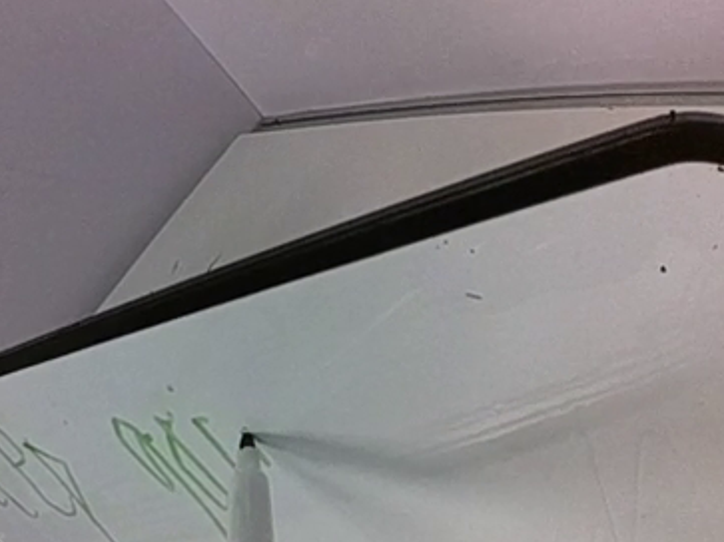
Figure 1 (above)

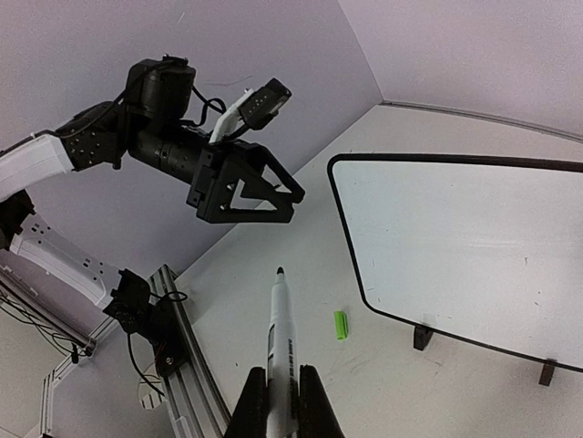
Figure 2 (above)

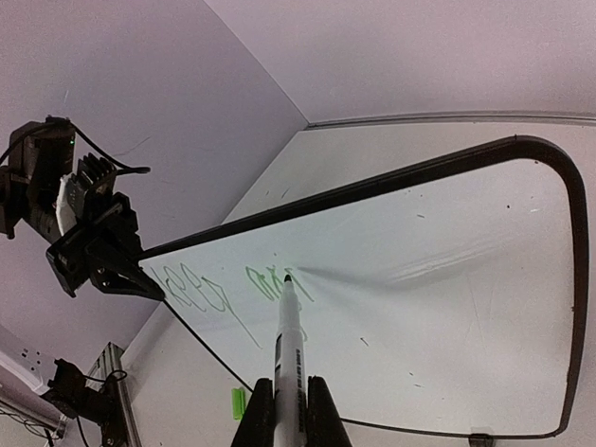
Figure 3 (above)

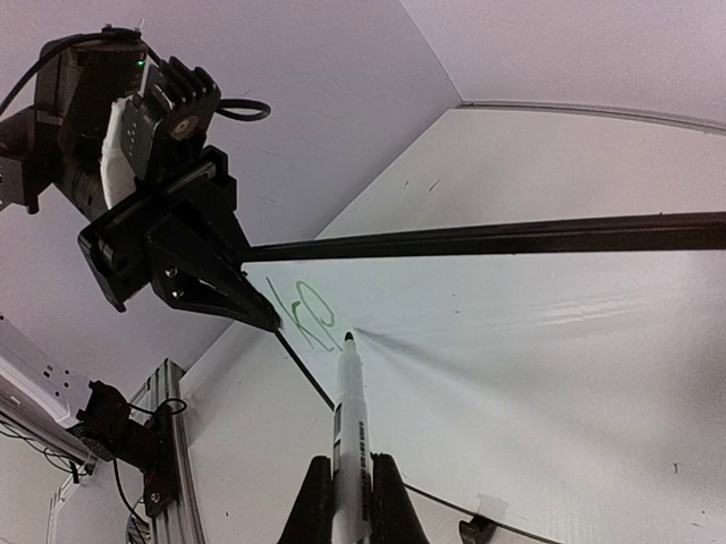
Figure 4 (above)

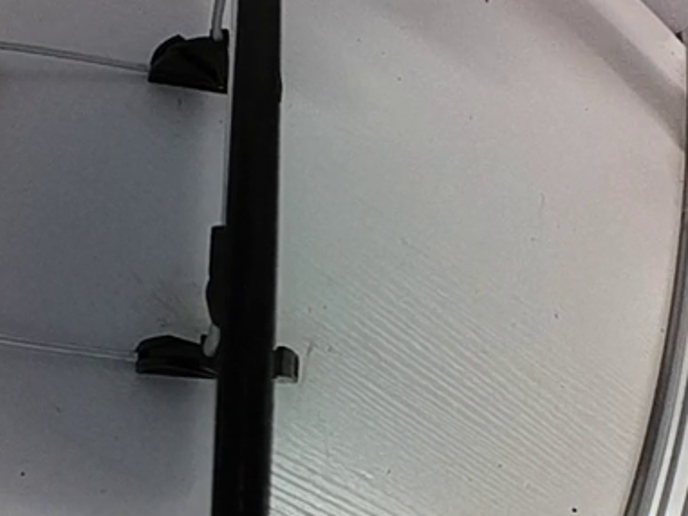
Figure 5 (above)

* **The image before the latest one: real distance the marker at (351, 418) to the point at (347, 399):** 0.8 centimetres
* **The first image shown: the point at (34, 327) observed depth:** 68.1 centimetres
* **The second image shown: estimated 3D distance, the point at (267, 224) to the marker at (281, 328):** 56.3 centimetres
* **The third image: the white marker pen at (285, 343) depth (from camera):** 10.8 centimetres
